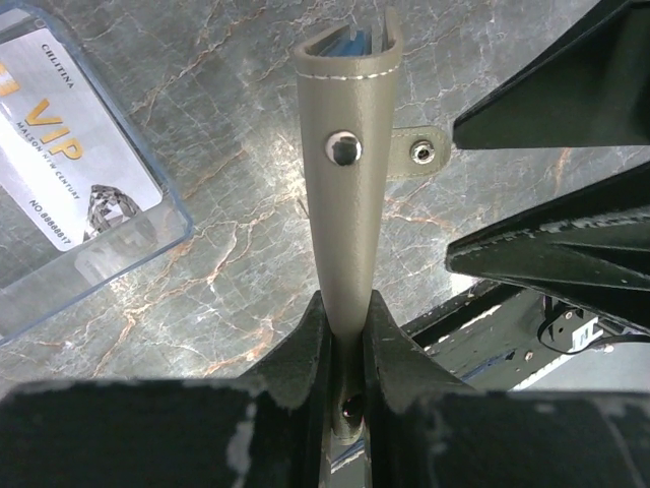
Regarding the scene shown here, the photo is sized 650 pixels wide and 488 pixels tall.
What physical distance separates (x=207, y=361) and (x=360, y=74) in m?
0.25

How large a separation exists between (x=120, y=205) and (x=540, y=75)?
0.20m

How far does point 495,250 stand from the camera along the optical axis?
135 millimetres

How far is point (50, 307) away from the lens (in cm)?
23.9

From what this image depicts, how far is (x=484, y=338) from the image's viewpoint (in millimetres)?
388

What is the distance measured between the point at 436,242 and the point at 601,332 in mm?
281

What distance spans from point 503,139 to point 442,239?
0.15m

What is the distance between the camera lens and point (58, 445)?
1.24 inches

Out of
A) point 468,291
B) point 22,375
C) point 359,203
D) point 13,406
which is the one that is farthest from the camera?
point 468,291

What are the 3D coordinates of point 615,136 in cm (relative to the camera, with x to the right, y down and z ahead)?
(11.6, -4.3, 16.7)

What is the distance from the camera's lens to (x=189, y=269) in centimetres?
26.0

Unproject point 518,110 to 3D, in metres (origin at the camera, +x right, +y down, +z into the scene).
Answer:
(0.076, -0.052, 0.167)

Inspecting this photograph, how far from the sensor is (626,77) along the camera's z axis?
5.84 inches

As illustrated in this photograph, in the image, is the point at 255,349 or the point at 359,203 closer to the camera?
the point at 359,203

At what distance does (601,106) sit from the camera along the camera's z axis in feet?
0.52

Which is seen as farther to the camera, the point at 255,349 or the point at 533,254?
the point at 255,349

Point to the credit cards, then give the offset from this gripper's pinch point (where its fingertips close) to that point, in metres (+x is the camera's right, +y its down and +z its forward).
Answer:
[40,153], offset (-0.135, -0.059, 0.054)

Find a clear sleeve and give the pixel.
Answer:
(121, 254)

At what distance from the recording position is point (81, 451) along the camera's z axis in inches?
1.23
